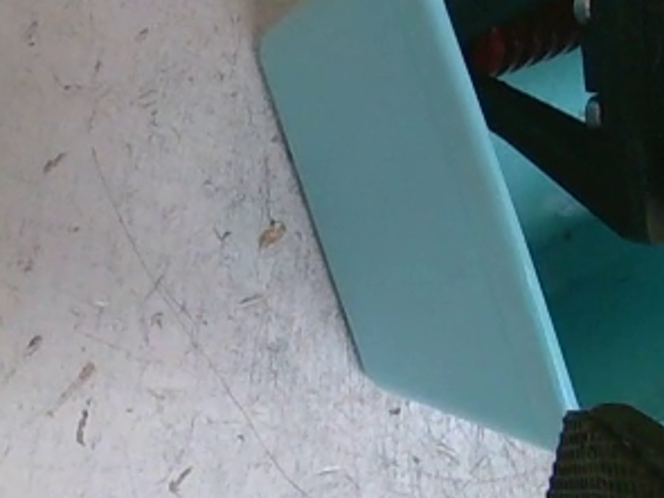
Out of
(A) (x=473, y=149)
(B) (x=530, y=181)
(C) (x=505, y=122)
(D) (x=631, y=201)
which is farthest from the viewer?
(B) (x=530, y=181)

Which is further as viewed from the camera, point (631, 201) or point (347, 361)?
point (347, 361)

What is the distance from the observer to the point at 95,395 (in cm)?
18.8

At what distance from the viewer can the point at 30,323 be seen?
181 mm

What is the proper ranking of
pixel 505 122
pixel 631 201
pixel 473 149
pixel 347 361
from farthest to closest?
pixel 347 361
pixel 505 122
pixel 631 201
pixel 473 149

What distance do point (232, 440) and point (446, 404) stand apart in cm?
4.9

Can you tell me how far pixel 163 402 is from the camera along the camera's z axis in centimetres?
19.7

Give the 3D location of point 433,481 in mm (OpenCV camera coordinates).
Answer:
(25, 58, 235)

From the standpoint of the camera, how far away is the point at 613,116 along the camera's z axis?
0.568 ft

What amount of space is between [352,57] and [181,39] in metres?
0.048

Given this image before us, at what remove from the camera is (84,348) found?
7.38 inches

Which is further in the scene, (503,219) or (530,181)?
(530,181)

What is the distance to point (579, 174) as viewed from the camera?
0.186m

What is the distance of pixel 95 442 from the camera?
0.617 feet

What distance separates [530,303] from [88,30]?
111 millimetres

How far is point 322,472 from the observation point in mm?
218

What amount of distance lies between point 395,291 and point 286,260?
0.032 meters

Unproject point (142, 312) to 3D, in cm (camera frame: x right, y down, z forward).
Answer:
(-4.2, 1.4, 19.5)

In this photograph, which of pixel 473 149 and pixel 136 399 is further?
pixel 136 399

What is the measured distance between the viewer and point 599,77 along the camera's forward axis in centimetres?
17.3

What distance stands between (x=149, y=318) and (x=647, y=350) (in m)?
0.110

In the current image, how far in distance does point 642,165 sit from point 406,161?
0.044 m

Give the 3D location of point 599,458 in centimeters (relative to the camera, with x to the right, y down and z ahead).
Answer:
(2.6, 2.0, 9.1)
